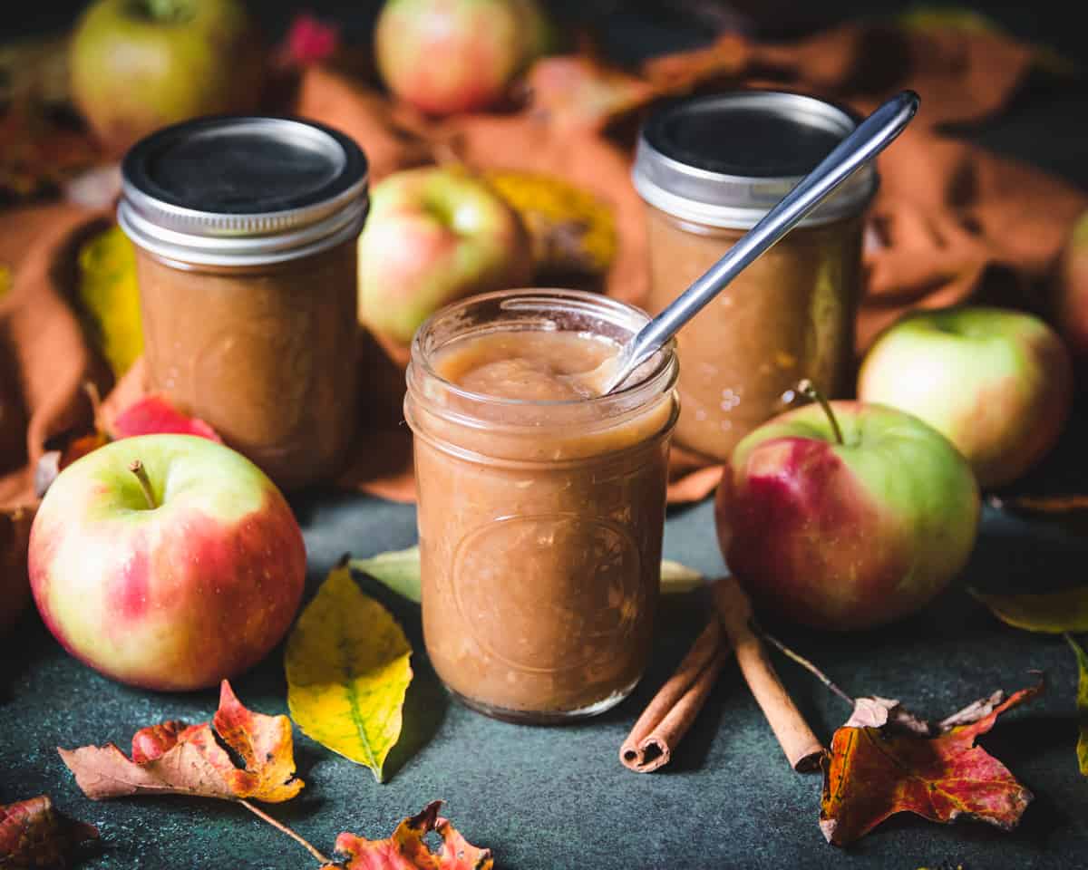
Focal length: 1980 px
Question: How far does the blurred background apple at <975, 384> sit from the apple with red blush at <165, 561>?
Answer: about 26.4 cm

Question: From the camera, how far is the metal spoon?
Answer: about 50.3 cm

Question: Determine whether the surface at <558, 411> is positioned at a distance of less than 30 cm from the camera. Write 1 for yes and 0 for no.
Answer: 0

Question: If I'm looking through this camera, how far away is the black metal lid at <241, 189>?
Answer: about 60.8 cm

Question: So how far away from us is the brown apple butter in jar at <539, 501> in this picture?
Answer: about 50.9 cm

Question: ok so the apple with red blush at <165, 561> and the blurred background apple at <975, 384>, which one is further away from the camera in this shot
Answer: the blurred background apple

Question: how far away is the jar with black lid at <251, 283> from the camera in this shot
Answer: about 59.9 cm

